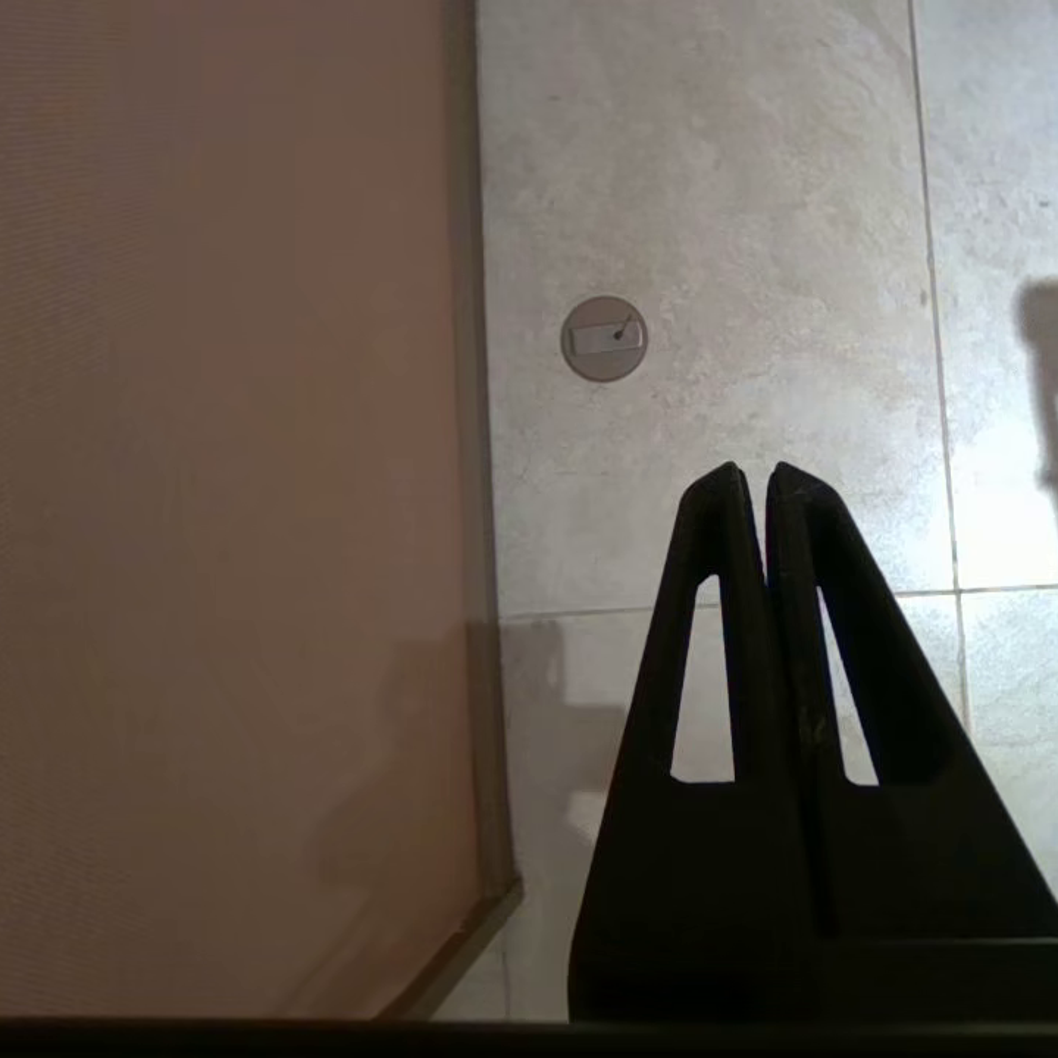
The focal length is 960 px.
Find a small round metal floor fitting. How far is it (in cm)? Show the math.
Location: (603, 332)
Edge pixels: (560, 338), (647, 338)
Apparent size = 647 - 560 = 87 px
Real size ≈ 5.9 cm
Depth = focal length · real size / apparent size = 960 · 5.9 / 87 = 65.1 cm
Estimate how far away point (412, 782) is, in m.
0.487
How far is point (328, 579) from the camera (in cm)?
41.1
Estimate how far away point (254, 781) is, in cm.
34.2
